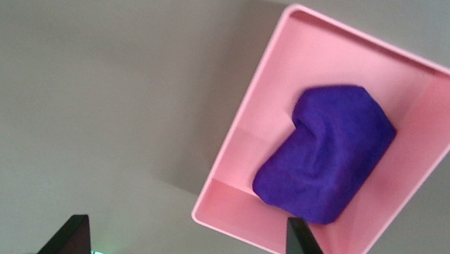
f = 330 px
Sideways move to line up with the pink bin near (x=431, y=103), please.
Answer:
11.8in right
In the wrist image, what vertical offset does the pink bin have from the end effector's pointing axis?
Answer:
1.1in up
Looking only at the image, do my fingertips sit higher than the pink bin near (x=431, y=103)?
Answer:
no
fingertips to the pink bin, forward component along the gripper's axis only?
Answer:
10.8in
